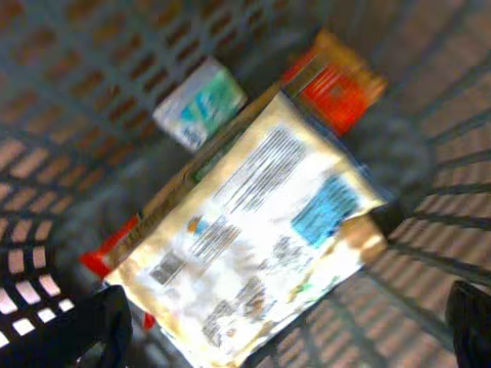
the dark grey slatted basket at (484, 139) left or right of hand	Right
the dark grey slatted basket at (484, 139) along-axis offset from the gripper tips	0.180 m
